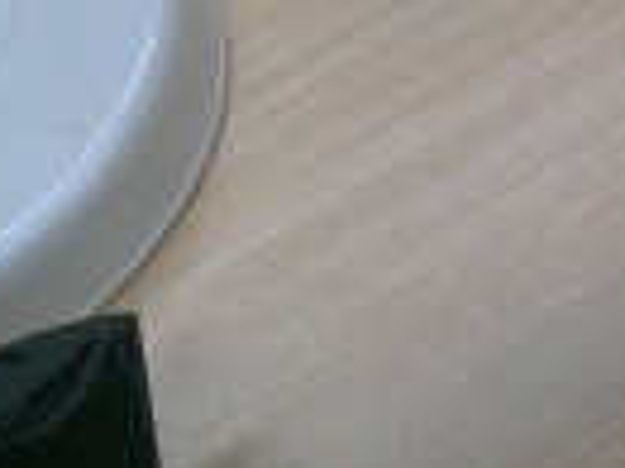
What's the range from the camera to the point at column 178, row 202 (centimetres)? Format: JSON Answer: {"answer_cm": 12.0}
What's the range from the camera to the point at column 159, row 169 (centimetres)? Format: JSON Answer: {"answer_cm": 11.6}
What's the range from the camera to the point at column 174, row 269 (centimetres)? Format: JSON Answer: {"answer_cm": 11.8}
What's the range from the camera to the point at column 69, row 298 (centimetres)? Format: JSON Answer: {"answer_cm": 11.3}
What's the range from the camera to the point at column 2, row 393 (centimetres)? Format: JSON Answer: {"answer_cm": 7.6}
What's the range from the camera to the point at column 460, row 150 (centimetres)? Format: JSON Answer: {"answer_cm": 11.8}
